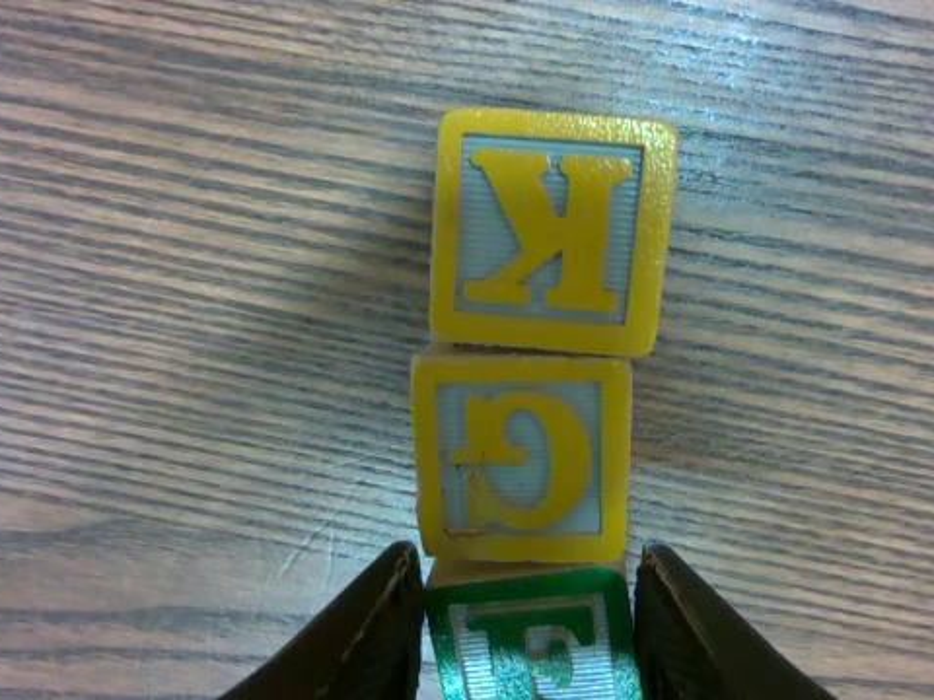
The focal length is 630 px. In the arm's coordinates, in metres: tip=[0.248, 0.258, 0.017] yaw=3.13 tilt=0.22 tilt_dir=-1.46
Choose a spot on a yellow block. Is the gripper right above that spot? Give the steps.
Yellow block: at (520, 415)
Going straight down, the gripper lands at: (524, 579)
Offset right in the image ≈ 0.000 m
Offset up in the image ≈ 0.027 m
Image right, in the arm's axes = (cos(yaw), sin(yaw)) = (cos(3.13), sin(3.13)) = (-1.000, 0.012)
Image up, in the arm's axes = (-sin(yaw), cos(yaw)) = (-0.012, -1.000)
Move = offset right * image right + offset up * image up = 0.000 * (-1.000, 0.012) + 0.027 * (-0.012, -1.000) = (0.000, -0.027) m
New position = tip + move = (0.248, 0.258) + (0.000, -0.027) = (0.248, 0.231) m
Distance to move = sqrt(0.000^2 + (-0.027)^2) = 0.027 m
Lined up (within 0.02 m)? 0.027 >= 0.02, so no
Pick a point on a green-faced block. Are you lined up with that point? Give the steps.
Green-faced block: at (528, 629)
Going straight down, the gripper lands at: (524, 579)
Offset right in the image ≈ 0.001 m
Offset up in the image ≈ -0.003 m
Image right, in the arm's axes = (cos(yaw), sin(yaw)) = (cos(3.13), sin(3.13)) = (-1.000, 0.012)
Image up, in the arm's axes = (-sin(yaw), cos(yaw)) = (-0.012, -1.000)
Move = offset right * image right + offset up * image up = 0.001 * (-1.000, 0.012) + (-0.003) * (-0.012, -1.000) = (-0.001, 0.003) m
New position = tip + move = (0.248, 0.258) + (-0.001, 0.003) = (0.247, 0.261) m
Distance to move = sqrt((-0.001)^2 + 0.003^2) = 0.003 m
Lined up (within 0.02 m)? 0.003 < 0.02, so yes
